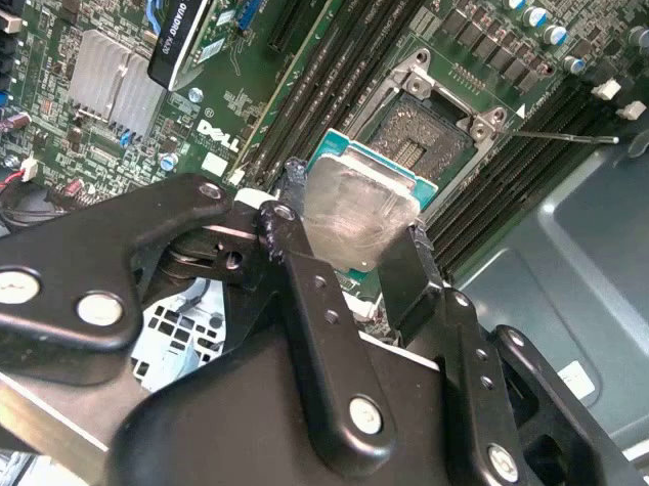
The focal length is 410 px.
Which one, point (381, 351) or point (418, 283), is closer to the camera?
point (381, 351)

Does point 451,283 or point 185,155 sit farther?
point 451,283

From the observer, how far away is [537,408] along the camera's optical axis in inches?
3.82

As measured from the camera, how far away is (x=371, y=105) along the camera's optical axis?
0.738 feet

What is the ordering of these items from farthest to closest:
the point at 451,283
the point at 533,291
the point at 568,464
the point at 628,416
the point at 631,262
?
1. the point at 451,283
2. the point at 533,291
3. the point at 631,262
4. the point at 628,416
5. the point at 568,464

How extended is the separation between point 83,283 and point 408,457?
5.9cm

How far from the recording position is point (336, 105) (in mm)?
225

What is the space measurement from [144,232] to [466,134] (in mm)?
201

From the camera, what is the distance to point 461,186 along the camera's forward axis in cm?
25.3

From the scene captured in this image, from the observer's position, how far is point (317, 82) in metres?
0.217

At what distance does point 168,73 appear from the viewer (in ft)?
0.505

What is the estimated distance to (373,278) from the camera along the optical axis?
29.5 cm

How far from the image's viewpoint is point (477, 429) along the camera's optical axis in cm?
7.0

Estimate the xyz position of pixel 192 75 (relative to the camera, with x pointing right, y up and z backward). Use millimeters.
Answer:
(-59, 75, -180)

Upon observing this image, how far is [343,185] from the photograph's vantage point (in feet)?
0.456

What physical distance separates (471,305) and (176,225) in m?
0.085

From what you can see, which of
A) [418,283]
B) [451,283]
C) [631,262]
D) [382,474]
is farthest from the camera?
[451,283]

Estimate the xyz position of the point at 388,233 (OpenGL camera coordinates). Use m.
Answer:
(0.024, 0.003, -0.151)

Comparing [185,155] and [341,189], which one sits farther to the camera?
[185,155]

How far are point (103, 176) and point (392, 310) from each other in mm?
211

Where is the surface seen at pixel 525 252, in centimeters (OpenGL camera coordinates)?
(12.5, -0.6, -25.2)

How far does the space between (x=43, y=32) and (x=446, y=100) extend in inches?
8.52

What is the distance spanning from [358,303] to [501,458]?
183 millimetres
